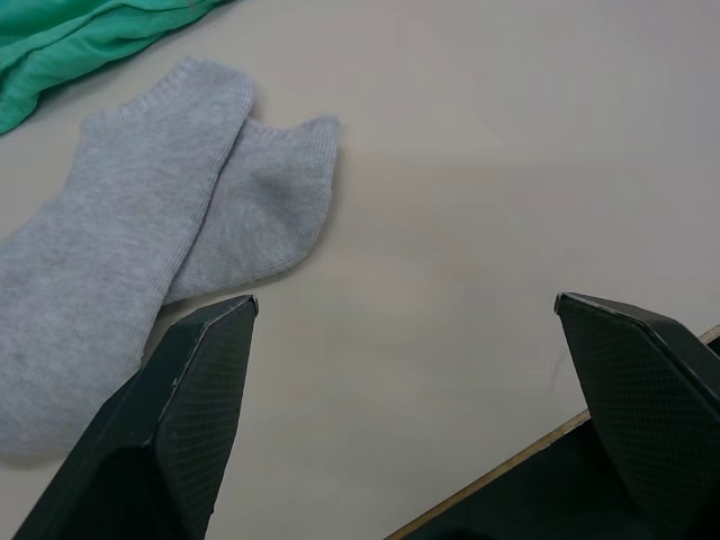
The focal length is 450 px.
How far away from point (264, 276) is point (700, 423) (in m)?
0.15

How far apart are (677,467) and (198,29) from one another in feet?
1.01

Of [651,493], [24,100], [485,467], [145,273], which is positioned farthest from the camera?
[24,100]

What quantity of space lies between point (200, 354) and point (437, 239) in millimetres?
118

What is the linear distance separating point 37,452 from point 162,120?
0.16 meters

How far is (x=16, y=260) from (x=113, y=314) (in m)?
0.07

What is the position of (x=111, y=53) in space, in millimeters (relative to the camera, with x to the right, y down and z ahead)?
(-145, -127, 259)

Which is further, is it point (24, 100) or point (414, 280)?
point (24, 100)

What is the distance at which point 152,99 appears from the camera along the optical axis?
241 mm

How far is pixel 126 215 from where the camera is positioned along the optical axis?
0.662ft

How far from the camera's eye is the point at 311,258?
17.9 centimetres

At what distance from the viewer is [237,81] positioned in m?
0.23

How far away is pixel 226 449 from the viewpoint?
7.9cm

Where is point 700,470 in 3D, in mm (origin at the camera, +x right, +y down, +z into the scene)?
(46, 27, 59)

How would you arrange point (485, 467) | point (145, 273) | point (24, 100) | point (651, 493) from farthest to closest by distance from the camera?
point (24, 100)
point (145, 273)
point (485, 467)
point (651, 493)

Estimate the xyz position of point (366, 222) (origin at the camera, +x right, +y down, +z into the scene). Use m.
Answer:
(0.003, -0.019, 0.181)

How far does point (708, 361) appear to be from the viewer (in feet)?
0.21

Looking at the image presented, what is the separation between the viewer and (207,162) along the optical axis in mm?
207

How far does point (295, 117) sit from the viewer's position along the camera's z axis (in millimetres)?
214

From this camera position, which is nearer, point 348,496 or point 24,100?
point 348,496

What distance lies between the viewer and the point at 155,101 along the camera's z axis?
24.1 centimetres

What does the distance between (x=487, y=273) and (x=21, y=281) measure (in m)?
0.20

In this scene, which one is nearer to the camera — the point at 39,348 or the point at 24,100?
the point at 39,348
